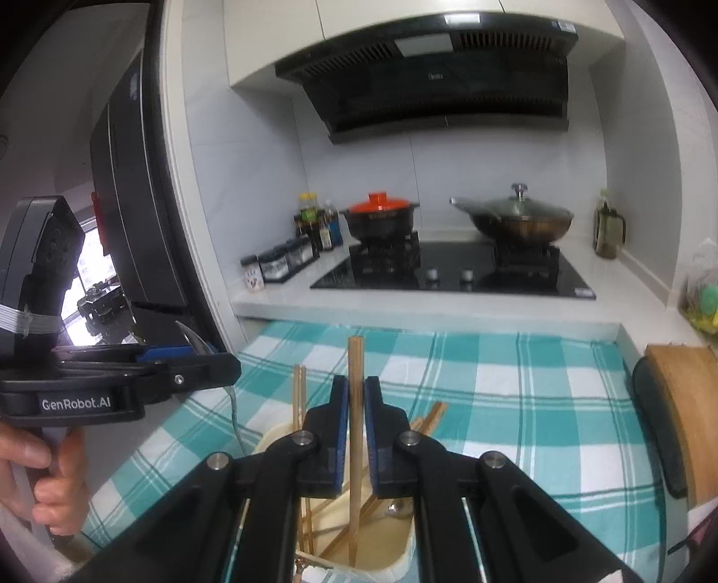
The distance between the lens and point [440, 410] is twenty-one centimetres.
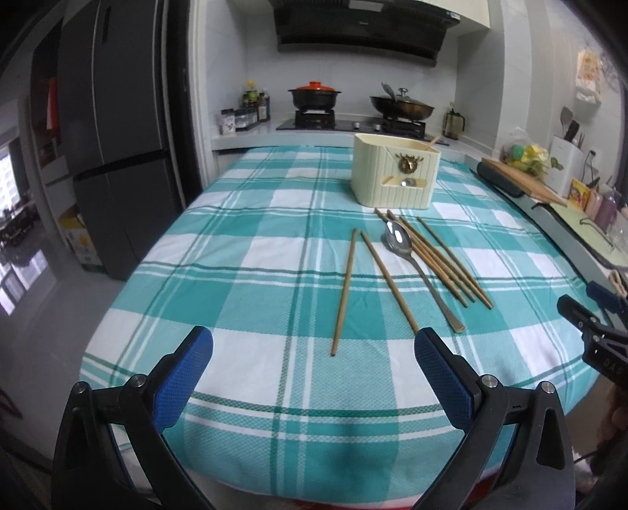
The distance between the lens and point [340, 176] is fifty-eight centimetres.
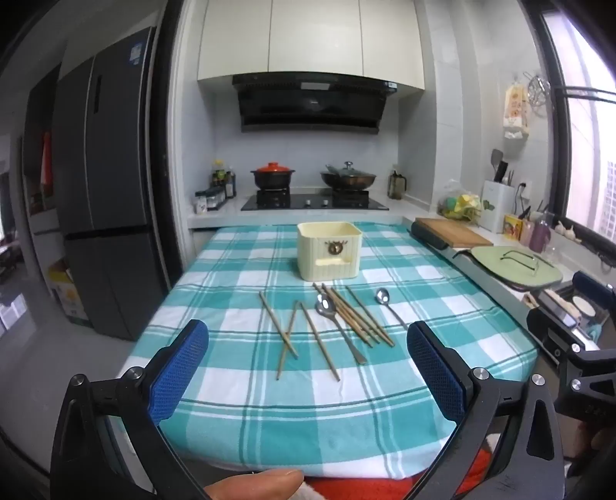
The distance between the lens and point [127, 254] is ninety-six centimetres.
